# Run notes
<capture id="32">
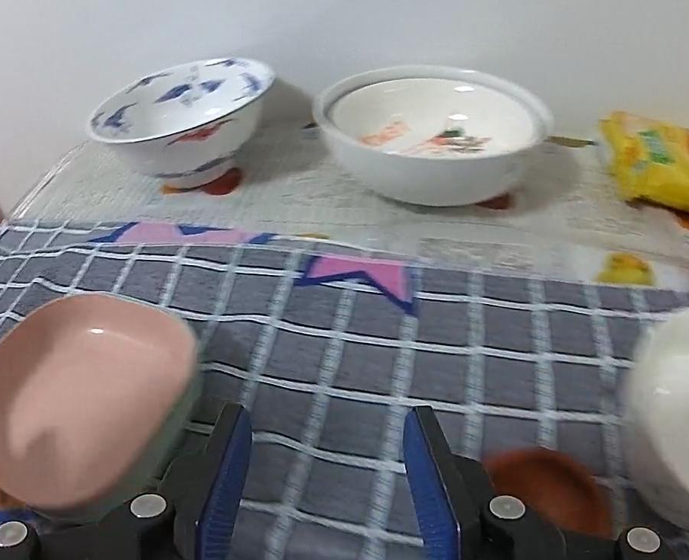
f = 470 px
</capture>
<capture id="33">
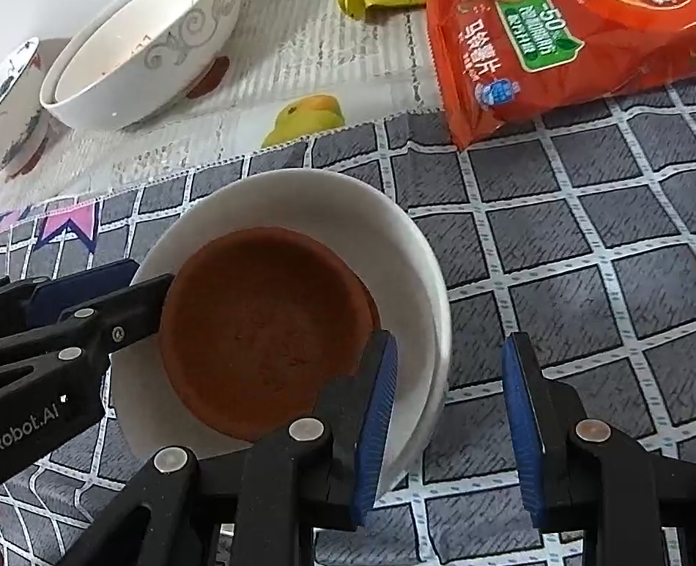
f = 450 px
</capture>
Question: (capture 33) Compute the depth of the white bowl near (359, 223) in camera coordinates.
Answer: approximately 6.0 inches

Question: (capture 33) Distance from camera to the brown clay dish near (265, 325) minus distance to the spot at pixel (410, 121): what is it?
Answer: approximately -2.5 inches

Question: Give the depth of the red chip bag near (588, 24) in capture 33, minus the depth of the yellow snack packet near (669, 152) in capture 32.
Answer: -7.3 inches

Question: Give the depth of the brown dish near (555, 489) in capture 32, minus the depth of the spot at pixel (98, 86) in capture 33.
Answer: -2.3 inches

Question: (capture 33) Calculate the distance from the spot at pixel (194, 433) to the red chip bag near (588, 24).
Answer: approximately 9.2 inches

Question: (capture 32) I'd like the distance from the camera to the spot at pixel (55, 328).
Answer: approximately 10.6 inches

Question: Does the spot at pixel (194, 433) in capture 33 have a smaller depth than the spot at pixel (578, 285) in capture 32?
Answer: yep

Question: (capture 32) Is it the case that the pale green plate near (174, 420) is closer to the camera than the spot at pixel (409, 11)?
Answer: yep

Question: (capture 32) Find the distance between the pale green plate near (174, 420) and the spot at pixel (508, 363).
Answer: approximately 7.4 inches

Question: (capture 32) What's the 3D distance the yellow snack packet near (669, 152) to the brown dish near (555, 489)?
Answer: approximately 13.0 inches

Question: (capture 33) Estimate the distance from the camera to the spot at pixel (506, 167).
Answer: approximately 7.8 inches

